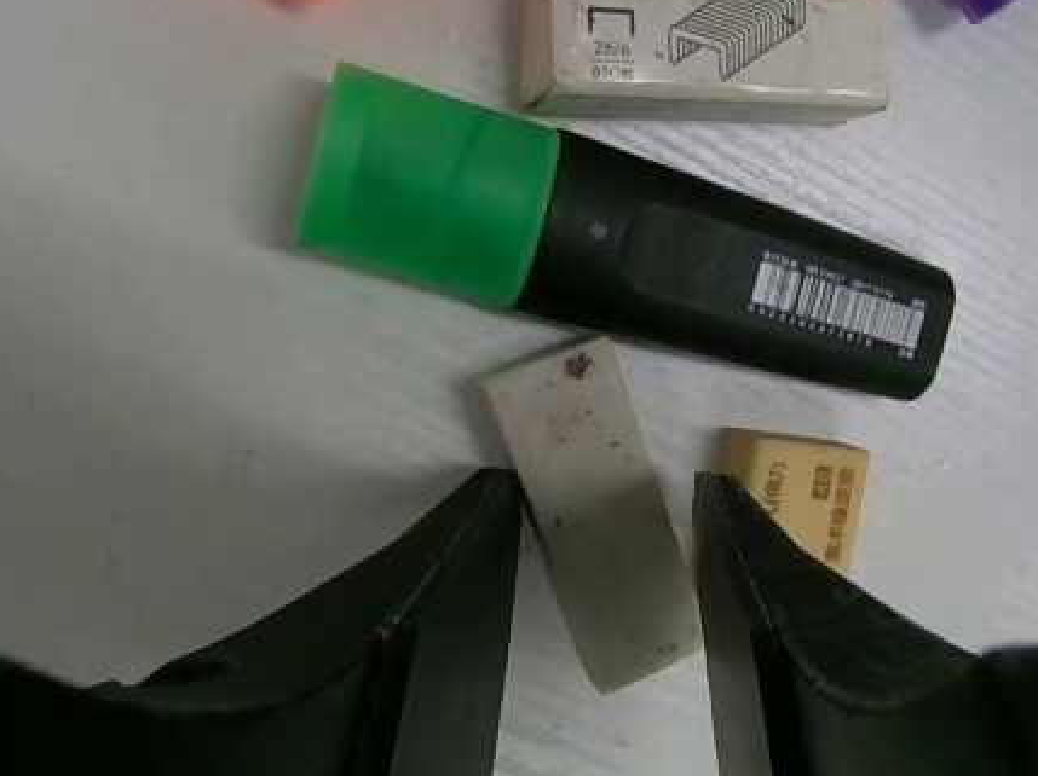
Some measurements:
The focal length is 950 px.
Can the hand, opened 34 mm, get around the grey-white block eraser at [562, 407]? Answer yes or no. yes
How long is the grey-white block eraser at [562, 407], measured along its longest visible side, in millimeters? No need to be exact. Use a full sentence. In the real world, the longest dimension of the grey-white block eraser at [562, 407] is about 54 mm.
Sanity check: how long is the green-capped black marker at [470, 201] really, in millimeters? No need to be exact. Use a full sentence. From one end to the other, the green-capped black marker at [470, 201] is roughly 103 mm.
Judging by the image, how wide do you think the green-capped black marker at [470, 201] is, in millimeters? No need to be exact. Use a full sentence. To grasp the green-capped black marker at [470, 201], the gripper must open about 26 mm.
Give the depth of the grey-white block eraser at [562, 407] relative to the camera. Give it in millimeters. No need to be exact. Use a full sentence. The estimated depth of the grey-white block eraser at [562, 407] from the camera is 143 mm.
